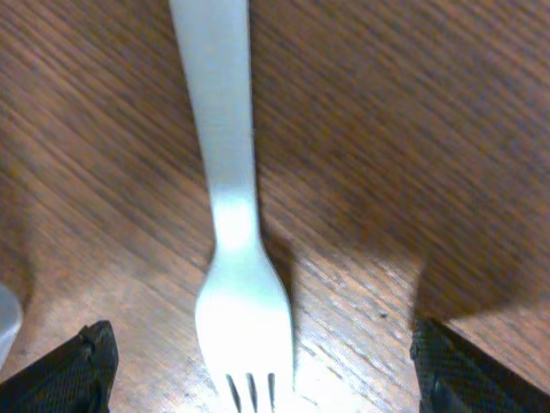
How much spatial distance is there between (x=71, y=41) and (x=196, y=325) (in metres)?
0.088

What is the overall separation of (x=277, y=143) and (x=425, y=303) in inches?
2.36

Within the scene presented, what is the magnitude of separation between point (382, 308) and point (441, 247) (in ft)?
0.076

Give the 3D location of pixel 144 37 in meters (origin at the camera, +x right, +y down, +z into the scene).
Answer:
(-0.036, -0.047, 0.100)

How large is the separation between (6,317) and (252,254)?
0.259ft

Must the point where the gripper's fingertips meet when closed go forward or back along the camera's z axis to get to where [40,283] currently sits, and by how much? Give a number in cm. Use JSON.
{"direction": "forward", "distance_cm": 2.0}

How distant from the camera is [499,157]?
0.320 ft

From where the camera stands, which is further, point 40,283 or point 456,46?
point 40,283

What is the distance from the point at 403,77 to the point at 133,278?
0.095 m

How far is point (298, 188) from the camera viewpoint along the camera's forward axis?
10.3 centimetres

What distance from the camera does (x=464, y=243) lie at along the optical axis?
0.332 ft

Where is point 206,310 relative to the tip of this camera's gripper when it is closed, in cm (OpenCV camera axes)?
(-1.3, -0.7, 0.5)

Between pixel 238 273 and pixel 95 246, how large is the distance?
4.7 centimetres

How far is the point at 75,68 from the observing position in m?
0.104

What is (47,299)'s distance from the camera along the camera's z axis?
0.380 feet

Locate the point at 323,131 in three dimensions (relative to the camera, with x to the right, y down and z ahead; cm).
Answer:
(1.3, -2.0, 10.0)

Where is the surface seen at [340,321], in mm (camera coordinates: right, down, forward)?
(19, 33, 108)

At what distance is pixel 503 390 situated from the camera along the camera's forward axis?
0.210 feet

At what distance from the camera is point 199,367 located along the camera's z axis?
0.115m

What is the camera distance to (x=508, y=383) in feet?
0.216

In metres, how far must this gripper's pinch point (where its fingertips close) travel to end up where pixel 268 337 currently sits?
0.007

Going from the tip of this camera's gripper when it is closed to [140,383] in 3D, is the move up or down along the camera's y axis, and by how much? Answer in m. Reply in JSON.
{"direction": "down", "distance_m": 0.023}

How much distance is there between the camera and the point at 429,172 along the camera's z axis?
0.099 meters
